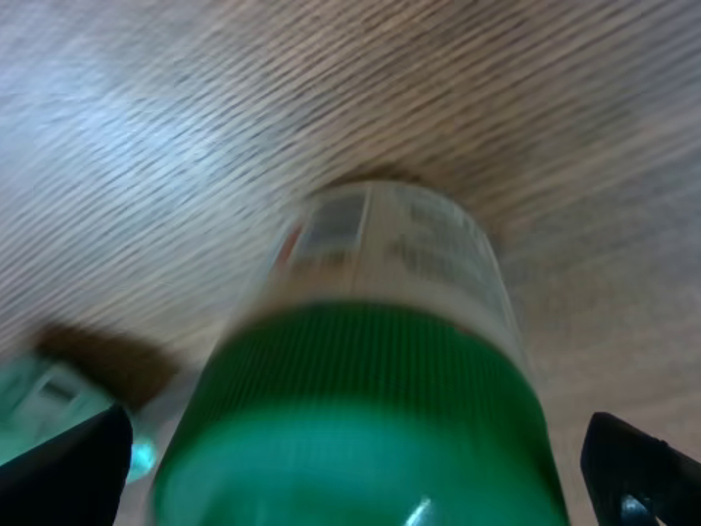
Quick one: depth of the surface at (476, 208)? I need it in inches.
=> 5.1 in
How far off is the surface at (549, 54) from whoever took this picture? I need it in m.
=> 0.109 m
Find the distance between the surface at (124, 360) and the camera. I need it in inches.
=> 6.9 in
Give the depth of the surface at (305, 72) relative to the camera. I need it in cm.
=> 11.8 cm
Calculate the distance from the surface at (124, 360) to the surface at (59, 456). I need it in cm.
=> 11.0 cm
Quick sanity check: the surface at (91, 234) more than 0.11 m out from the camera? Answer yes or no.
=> yes
